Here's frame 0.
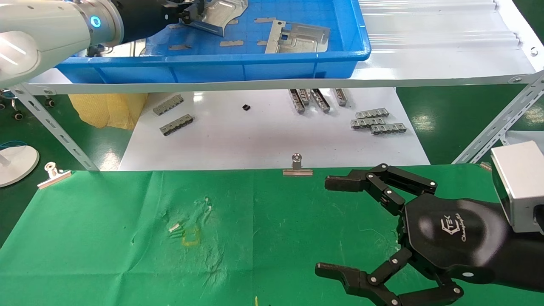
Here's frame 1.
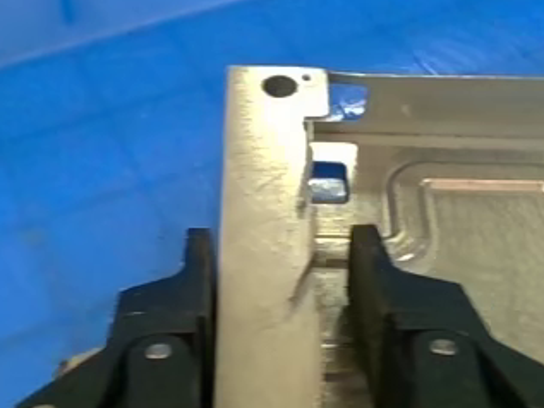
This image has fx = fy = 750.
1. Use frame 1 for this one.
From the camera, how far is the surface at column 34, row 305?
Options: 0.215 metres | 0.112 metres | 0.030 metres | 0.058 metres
0.215 metres
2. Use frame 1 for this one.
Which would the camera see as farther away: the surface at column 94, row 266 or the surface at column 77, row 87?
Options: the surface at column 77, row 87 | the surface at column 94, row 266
the surface at column 77, row 87
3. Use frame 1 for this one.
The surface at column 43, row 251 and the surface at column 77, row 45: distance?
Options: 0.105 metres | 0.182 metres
0.105 metres
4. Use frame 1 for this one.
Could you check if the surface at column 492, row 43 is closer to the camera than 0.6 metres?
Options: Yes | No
Yes
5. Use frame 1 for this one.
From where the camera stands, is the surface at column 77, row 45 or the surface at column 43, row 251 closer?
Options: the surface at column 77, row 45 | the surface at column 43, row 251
the surface at column 43, row 251
